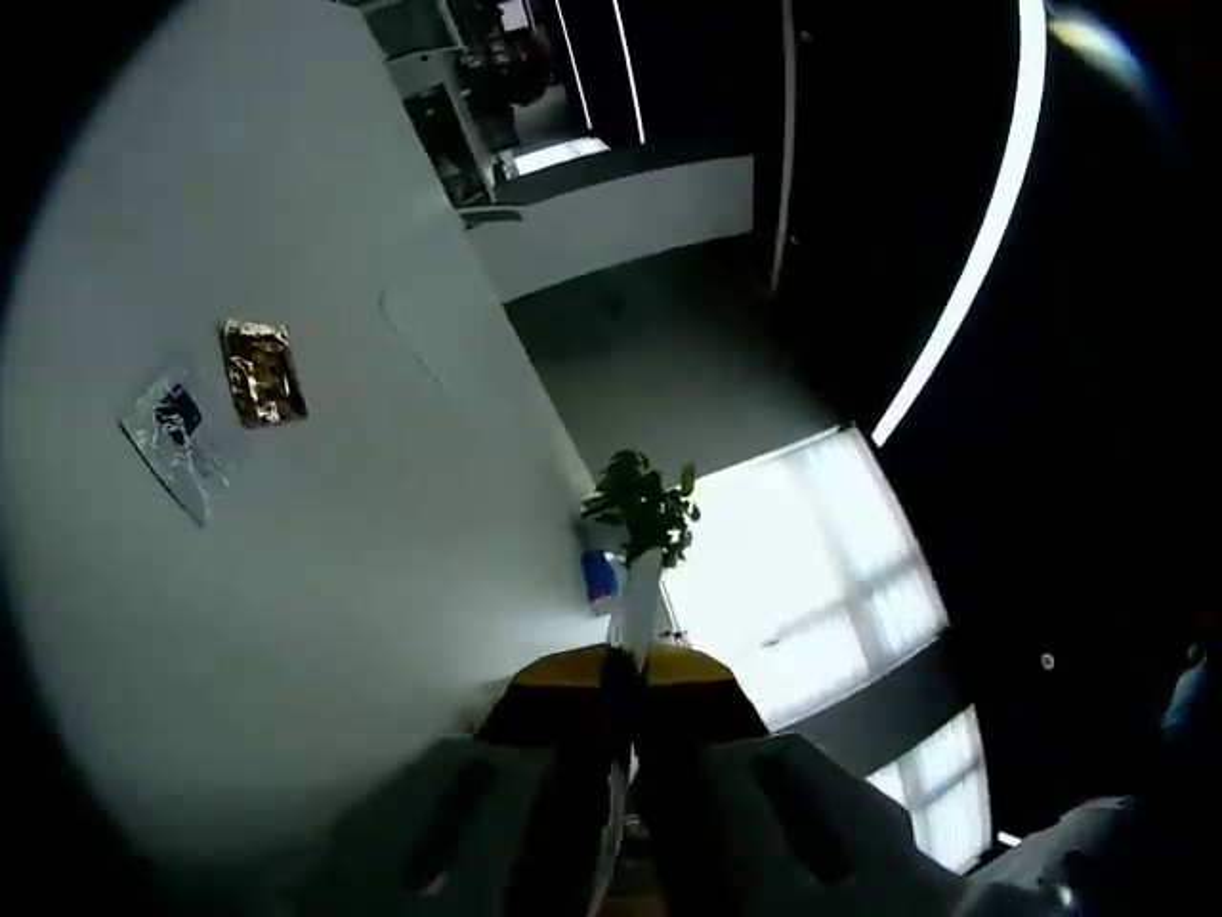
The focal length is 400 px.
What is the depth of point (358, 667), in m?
0.171
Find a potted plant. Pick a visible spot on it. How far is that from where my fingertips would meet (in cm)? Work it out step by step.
Where the fingertips would meet: pixel (610, 613), depth ≈ 12.4 cm
Potted plant: pixel (646, 514), depth ≈ 108.4 cm
Forward = object depth - fingertip depth = 108.4 - 12.4 = 96.0 cm
Right of the fingertips ≈ 7.8 cm
Down from the fingertips ≈ 10.3 cm
Straight-line distance = sqrt(forward^2 + right^2 + down^2) = sqrt(96.0^2 + 7.8^2 + 10.3^2) = 96.9 cm
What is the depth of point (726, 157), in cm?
232.7
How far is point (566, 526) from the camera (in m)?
0.951
